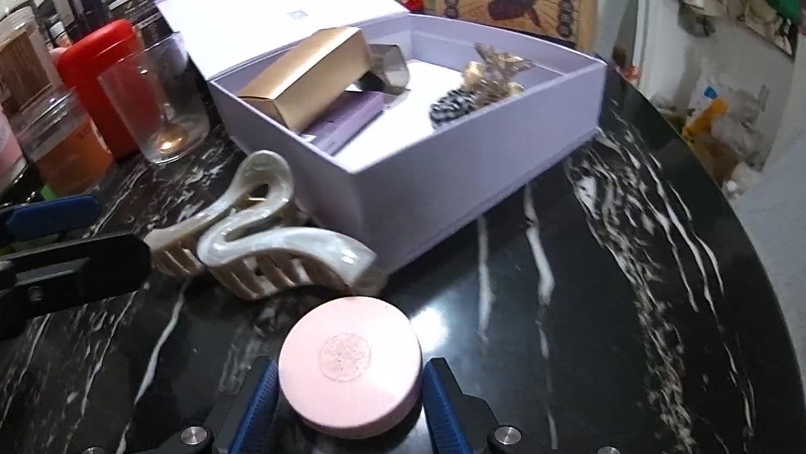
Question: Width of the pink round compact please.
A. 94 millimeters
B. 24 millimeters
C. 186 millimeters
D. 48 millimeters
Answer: D

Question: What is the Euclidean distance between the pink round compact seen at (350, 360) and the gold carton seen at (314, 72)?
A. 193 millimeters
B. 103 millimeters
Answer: A

